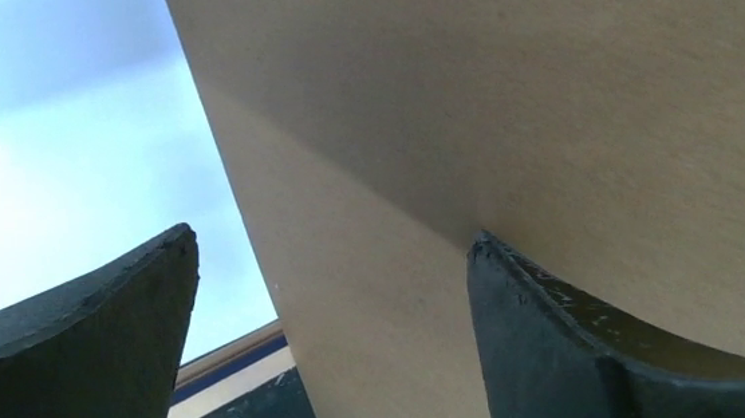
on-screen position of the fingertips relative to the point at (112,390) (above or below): above
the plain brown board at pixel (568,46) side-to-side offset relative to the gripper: 4.1 cm to the right
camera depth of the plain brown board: 9.5 cm
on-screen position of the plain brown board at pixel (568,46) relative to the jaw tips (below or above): above
